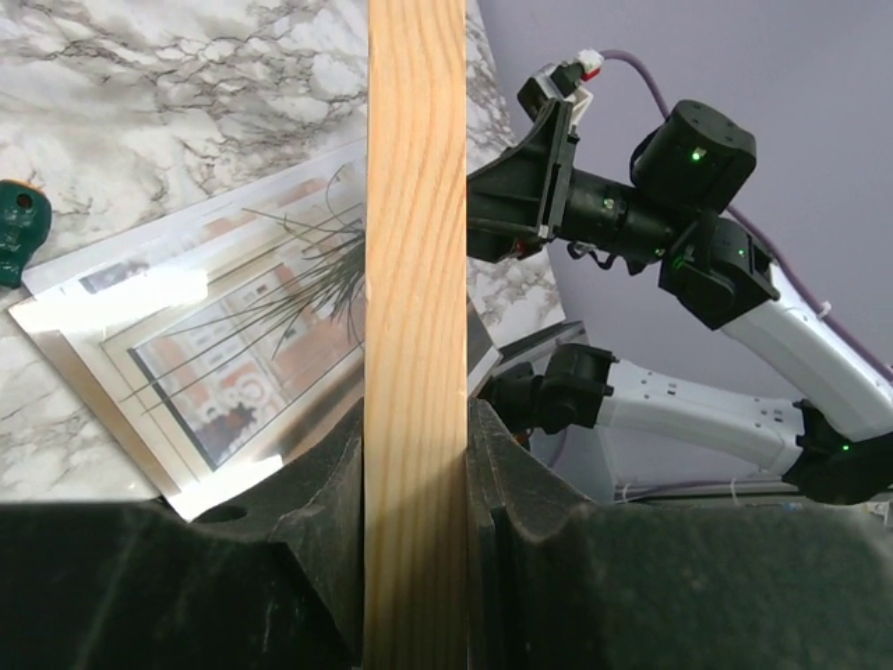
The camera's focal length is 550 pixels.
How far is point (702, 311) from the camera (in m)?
0.44
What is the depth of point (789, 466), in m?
0.53
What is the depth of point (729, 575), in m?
0.03
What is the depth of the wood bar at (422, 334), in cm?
10.6
